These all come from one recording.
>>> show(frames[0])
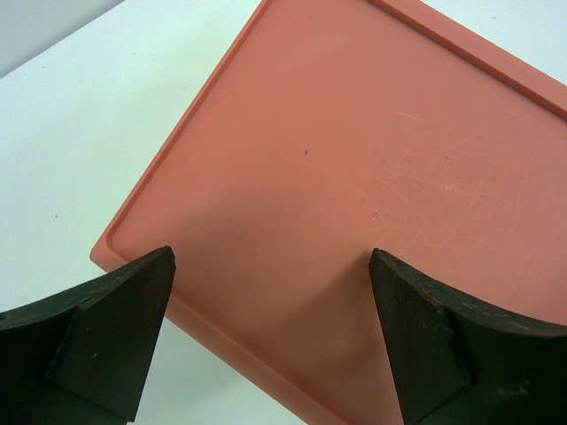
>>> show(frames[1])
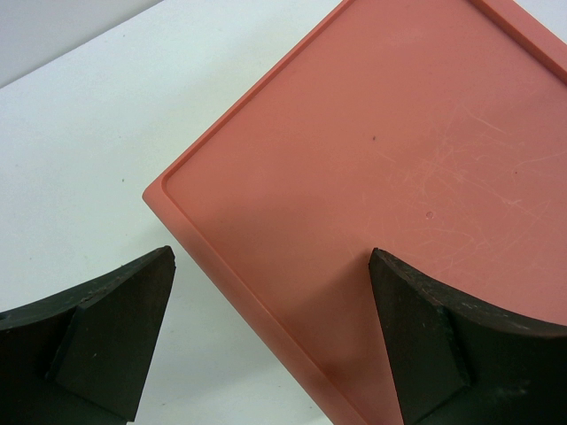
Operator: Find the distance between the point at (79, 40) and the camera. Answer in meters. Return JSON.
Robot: {"estimate_m": 0.35}
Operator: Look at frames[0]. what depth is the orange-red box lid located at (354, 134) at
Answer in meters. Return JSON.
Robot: {"estimate_m": 0.16}
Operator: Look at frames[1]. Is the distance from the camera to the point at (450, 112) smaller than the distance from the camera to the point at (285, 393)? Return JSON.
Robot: {"estimate": true}
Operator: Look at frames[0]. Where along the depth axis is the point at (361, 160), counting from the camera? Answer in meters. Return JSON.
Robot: {"estimate_m": 0.16}
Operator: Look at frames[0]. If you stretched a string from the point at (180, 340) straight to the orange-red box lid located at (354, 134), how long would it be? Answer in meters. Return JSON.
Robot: {"estimate_m": 0.24}
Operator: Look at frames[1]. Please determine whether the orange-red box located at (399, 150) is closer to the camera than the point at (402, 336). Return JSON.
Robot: {"estimate": false}
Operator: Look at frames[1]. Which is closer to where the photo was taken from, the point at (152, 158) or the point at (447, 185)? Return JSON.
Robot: {"estimate": "point at (447, 185)"}
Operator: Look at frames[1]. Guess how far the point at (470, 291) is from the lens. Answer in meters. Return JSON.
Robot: {"estimate_m": 0.14}
